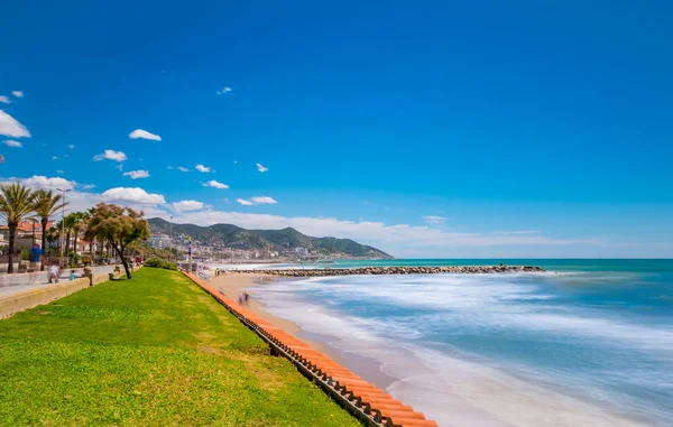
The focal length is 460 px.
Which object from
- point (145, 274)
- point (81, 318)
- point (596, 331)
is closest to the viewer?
point (81, 318)

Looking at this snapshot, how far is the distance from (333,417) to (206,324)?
1267 centimetres

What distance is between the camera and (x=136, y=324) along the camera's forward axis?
59.7ft

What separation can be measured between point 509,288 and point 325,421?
66669 millimetres

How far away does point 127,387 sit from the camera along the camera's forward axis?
32.2ft

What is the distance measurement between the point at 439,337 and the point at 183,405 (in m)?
19.0

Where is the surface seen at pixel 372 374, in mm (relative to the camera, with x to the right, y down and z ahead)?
(1307, 5792, 16500)

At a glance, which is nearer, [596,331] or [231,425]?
[231,425]

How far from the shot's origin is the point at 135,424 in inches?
310

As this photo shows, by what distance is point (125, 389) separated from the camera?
9.67 meters

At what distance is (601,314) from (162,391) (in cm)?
3988

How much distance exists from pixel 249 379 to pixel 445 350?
13.5 metres

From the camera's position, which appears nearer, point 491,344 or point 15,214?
point 491,344

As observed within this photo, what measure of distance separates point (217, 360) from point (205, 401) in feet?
12.3

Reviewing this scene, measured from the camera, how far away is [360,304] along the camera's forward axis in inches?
1697

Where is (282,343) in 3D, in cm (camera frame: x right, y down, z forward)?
(-181, 434, 1534)

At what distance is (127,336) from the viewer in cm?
1551

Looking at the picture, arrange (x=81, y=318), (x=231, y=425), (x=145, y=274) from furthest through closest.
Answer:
(x=145, y=274) → (x=81, y=318) → (x=231, y=425)

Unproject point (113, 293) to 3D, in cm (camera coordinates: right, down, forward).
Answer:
(-1394, 498, 2880)

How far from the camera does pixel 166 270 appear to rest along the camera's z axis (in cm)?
6894

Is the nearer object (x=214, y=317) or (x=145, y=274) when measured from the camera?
(x=214, y=317)

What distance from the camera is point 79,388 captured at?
9.45 metres

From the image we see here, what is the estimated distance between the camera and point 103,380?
1012cm
